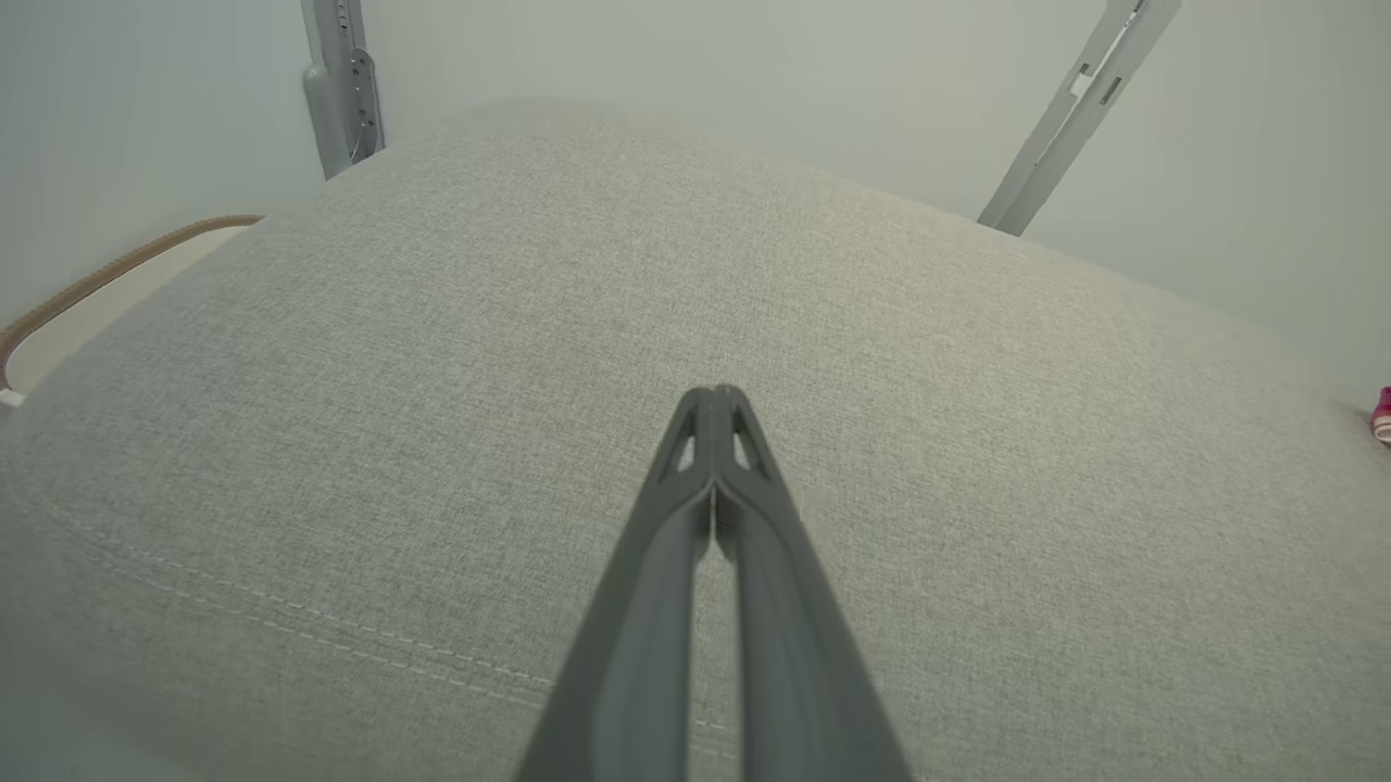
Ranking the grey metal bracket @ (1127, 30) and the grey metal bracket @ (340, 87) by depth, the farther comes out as the grey metal bracket @ (340, 87).
